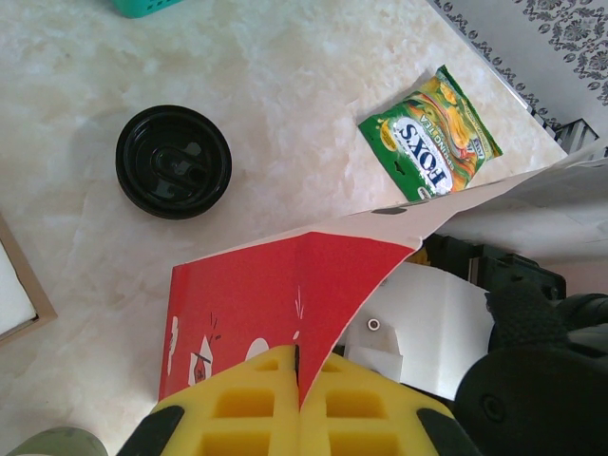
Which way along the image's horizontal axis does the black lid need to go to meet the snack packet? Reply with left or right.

right

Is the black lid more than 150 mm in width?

no

